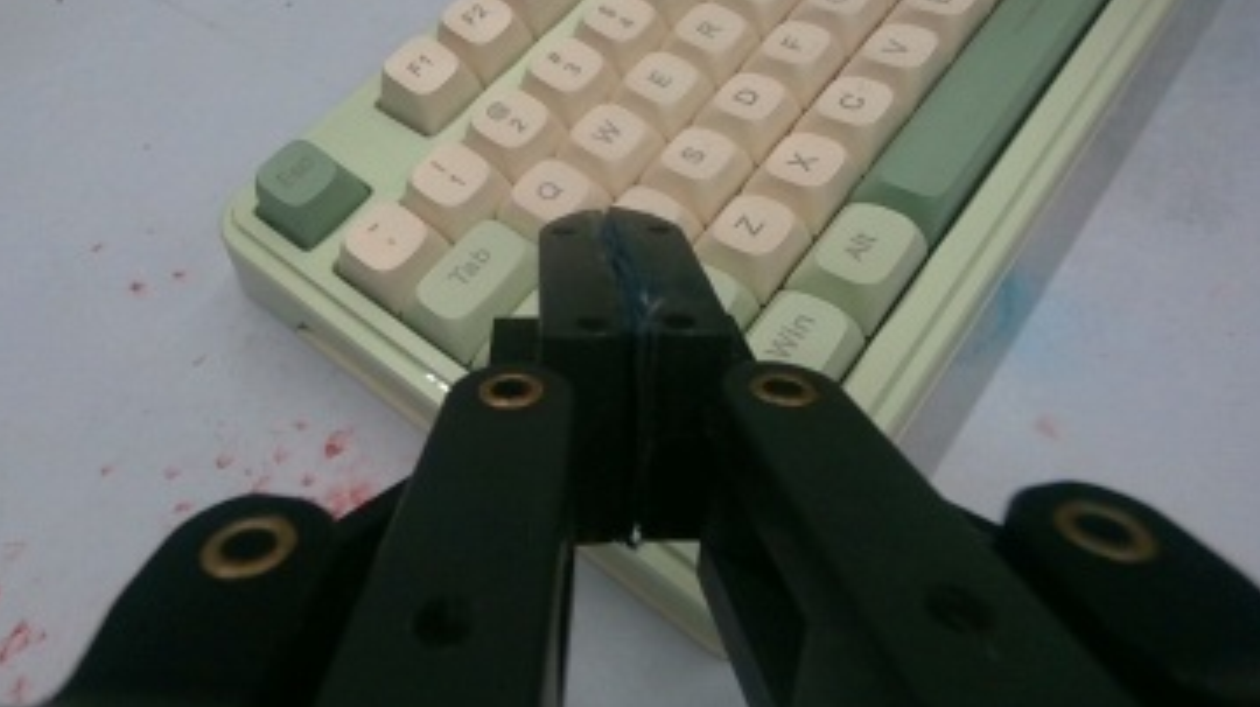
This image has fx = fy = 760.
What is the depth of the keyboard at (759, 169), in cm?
15.5
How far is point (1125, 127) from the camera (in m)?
0.175
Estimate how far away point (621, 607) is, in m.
0.139
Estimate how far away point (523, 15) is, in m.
0.181
